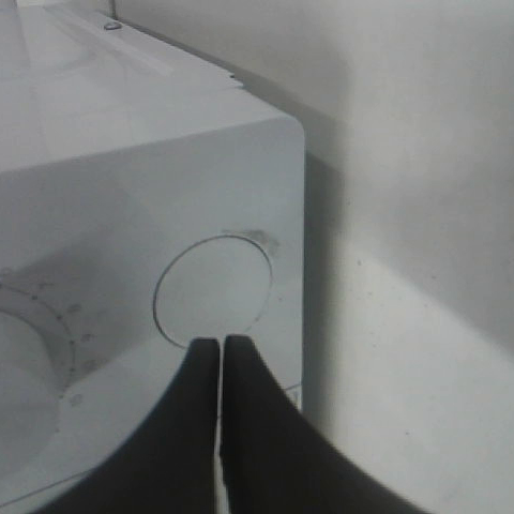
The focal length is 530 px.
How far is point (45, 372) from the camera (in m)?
0.117
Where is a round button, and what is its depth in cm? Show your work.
Position in the image: (213, 289)
Opposite edges: (155, 304), (271, 275)
Size in pixels = sqrt((271 - 155)**2 + (304 - 275)**2) = 120 px
Actual size ~ 3.4 cm
Distance = focal length * actual size / size in pixels = 530 * 3.4 / 120 = 15.0 cm
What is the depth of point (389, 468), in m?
0.172
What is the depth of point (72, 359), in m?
0.134
